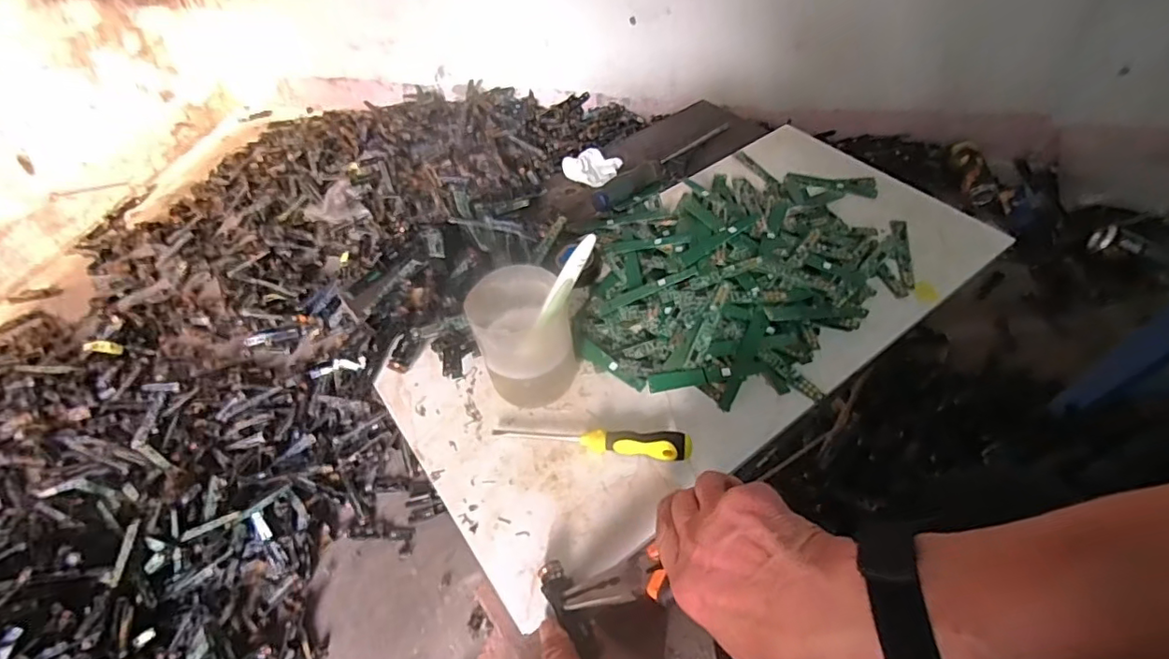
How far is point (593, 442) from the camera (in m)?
0.440
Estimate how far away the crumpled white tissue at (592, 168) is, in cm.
70.1
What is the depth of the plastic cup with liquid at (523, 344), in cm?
46.2
